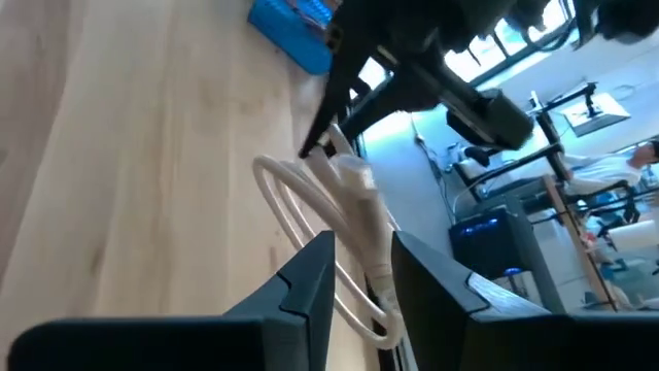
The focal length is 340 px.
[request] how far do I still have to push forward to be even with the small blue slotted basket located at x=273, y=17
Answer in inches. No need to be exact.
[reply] Around 16 inches.
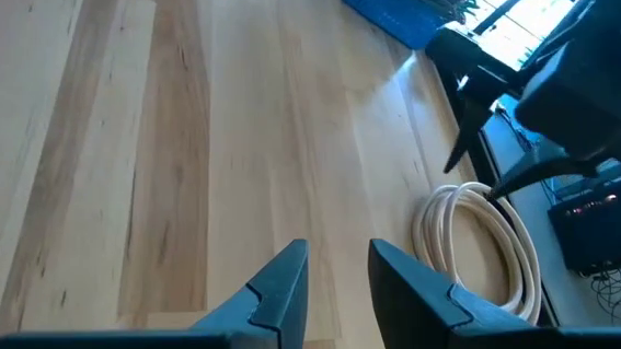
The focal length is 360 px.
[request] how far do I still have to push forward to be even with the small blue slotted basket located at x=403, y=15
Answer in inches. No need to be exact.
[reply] Around 16 inches.
